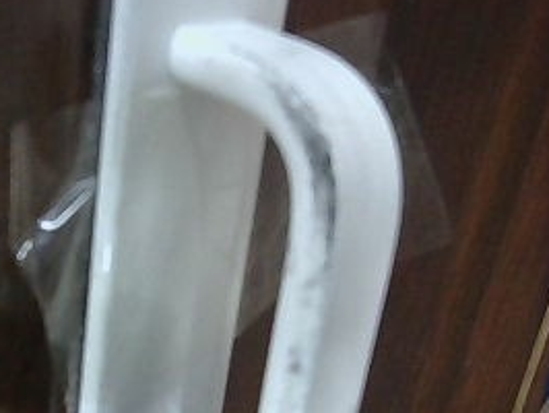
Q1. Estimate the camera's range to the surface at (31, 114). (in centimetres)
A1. Around 11.5 cm.

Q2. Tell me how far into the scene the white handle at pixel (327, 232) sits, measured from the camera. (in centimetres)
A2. Around 11.0 cm.

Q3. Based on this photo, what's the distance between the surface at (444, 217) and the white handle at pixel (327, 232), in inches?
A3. Around 3.7 in.

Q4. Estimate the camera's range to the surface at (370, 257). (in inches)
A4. Around 4.5 in.

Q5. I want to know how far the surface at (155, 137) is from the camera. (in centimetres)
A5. Around 12.5 cm.

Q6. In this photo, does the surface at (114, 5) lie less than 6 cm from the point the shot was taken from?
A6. No.

